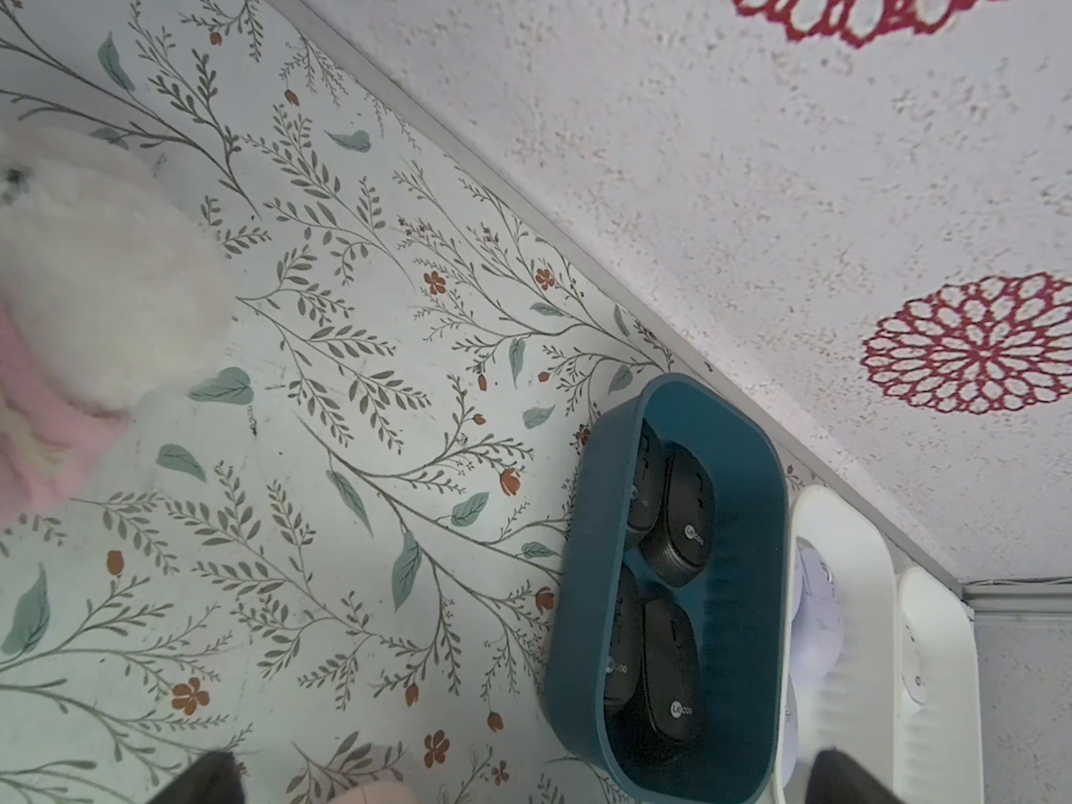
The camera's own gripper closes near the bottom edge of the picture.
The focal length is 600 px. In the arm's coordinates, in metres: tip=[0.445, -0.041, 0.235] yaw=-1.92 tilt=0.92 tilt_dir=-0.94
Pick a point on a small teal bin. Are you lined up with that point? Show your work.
Small teal bin: at (713, 779)
Where the gripper would land, going straight down: (242, 669)
Gap right in the picture ≈ 0.276 m
Gap up in the picture ≈ -0.075 m
Picture right, in the arm's axes = (cos(yaw), sin(yaw)) = (cos(-1.92), sin(-1.92)) = (-0.342, -0.940)
Picture up, in the arm's axes = (-sin(yaw), cos(yaw)) = (0.940, -0.342)
Move = gap right × picture right + gap up × picture up = 0.276 × (-0.342, -0.940) + (-0.075) × (0.940, -0.342) = (-0.165, -0.234) m
Goal = tip + move = (0.445, -0.041) + (-0.165, -0.234) = (0.280, -0.275) m
Length of the move = √((-0.165)² + (-0.234)²) = 0.286 m
Lined up (within 0.02 m)? 0.286 ≥ 0.02, so no
